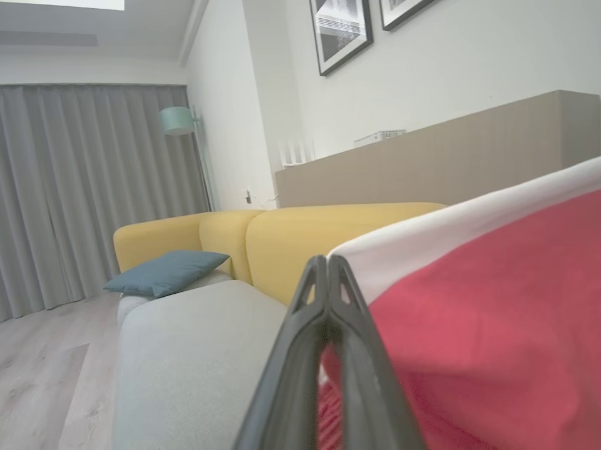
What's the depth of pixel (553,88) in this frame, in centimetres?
79.1 cm
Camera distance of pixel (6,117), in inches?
113.6 in
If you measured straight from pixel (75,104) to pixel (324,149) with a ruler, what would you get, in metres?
2.771 m
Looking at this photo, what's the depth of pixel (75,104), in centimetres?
315.1 cm
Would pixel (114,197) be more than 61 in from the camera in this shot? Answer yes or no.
yes
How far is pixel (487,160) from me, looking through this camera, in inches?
29.4 in
